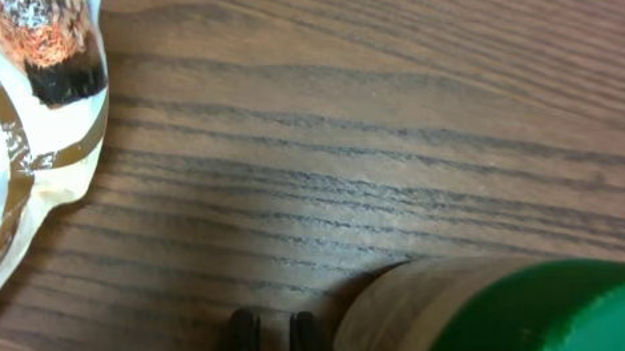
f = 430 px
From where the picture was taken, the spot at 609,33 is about 16.6 centimetres away.
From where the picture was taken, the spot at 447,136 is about 14.8 centimetres away.
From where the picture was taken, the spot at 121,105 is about 13.2 centimetres away.
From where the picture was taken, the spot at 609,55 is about 16.4 centimetres away.
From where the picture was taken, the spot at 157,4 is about 14.1 centimetres away.
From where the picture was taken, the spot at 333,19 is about 15.0 centimetres away.
